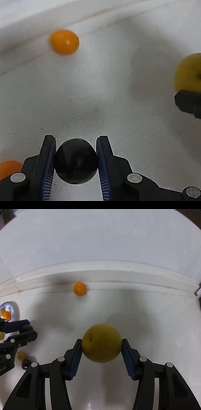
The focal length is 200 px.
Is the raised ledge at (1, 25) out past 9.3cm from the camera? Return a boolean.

true

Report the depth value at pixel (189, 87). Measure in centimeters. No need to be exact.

15

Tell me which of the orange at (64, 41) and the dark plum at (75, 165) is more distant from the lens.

orange

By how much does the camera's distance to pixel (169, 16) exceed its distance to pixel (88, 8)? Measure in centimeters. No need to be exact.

7

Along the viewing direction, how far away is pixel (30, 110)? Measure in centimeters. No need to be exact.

20

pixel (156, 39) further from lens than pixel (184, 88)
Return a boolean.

true

